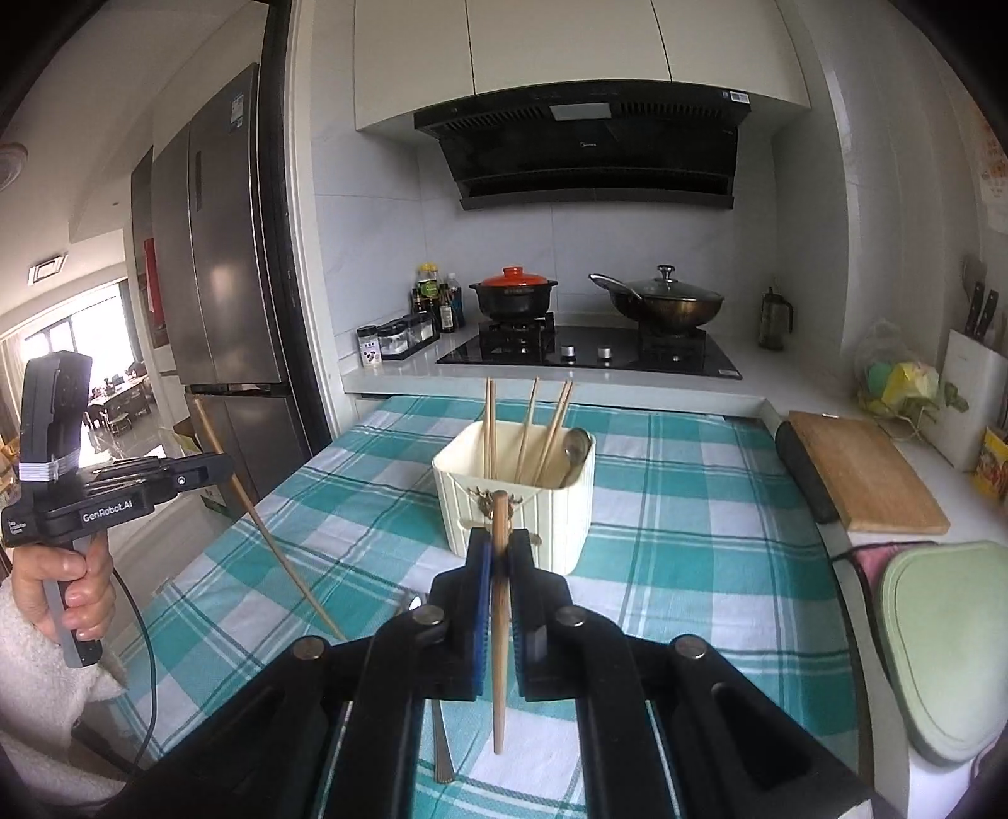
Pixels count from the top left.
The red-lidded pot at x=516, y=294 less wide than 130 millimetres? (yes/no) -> no
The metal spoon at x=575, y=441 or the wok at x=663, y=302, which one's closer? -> The metal spoon sits closer.
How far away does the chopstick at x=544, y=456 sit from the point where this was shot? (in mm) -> 471 millimetres from the camera.
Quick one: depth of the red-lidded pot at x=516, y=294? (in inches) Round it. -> It's 39 inches away.
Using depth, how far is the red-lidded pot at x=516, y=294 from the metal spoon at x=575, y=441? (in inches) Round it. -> Estimated: 26 inches.
